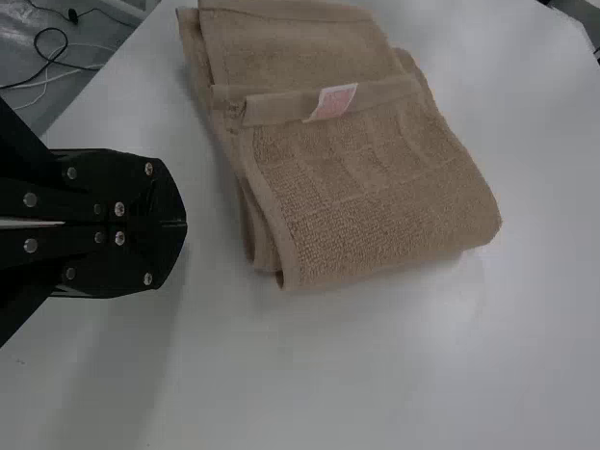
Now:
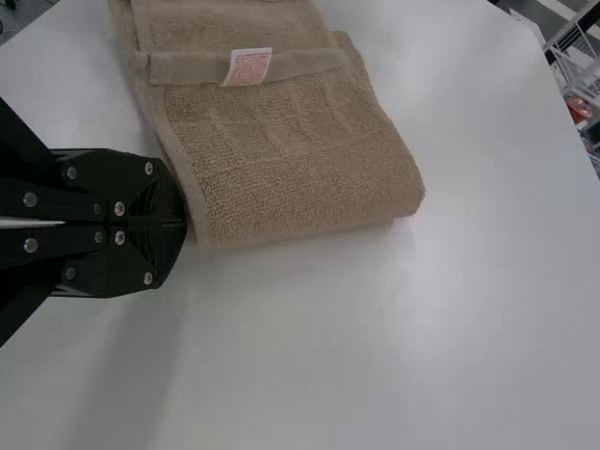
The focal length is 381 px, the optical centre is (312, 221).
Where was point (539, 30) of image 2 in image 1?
[584, 29]
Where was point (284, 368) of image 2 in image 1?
[417, 397]
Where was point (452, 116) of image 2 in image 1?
[534, 137]
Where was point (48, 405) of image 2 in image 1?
[227, 429]
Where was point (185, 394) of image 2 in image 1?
[336, 421]
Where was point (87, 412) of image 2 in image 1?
[259, 437]
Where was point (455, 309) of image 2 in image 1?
[561, 339]
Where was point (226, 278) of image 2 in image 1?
[357, 308]
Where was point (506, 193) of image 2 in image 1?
[594, 217]
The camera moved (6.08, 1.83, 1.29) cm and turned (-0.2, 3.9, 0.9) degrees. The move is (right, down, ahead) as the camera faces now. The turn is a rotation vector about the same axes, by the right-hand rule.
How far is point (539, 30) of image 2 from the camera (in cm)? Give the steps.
Same point in image 1: (584, 29)
Lens distortion: small
Without the rotation = (584, 29) rotated by (0.2, -3.9, -0.9) degrees = (544, 32)
Parallax in x = 544 - 539 = 5 px, too small to triangulate
Depth by eye ≈ 386.7 cm
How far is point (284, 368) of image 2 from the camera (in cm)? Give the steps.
Same point in image 1: (417, 397)
Lens distortion: small
Without the rotation = (417, 397) rotated by (0.2, -3.9, -0.9) degrees = (392, 391)
Parallax in x = 392 - 284 = 108 px
Pixels from centre = 392 - 312 = 80 px
Depth = (focal length · move right - pixels from centre · move ahead) / parallax = (381 · 6.08 - 80 · 1.29) / 108 = (2316.48 - 103.2) / 108 = 2213.28 / 108 = 20.5 cm
